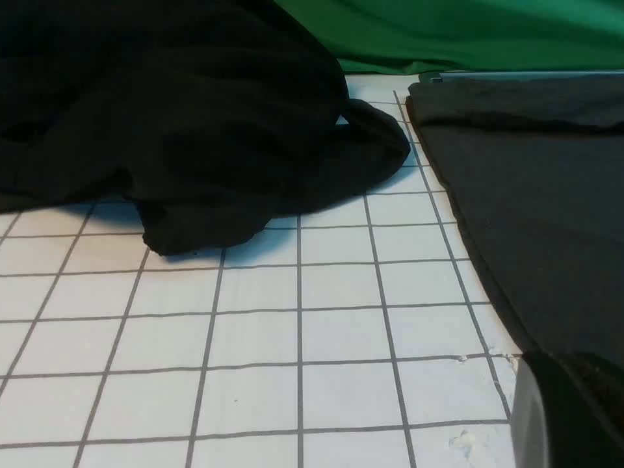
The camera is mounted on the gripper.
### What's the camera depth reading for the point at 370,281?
That's 13.8 inches.

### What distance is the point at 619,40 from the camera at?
The point at 619,40 sits about 23.1 inches away.

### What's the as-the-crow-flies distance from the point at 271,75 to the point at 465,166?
~6.3 inches

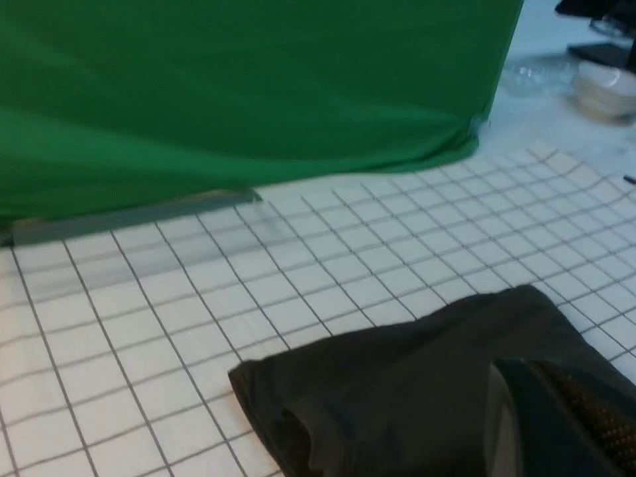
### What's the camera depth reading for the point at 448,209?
That's 32.1 inches.

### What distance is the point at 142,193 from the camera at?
The point at 142,193 sits about 26.2 inches away.

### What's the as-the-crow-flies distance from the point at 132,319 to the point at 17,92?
~9.2 inches

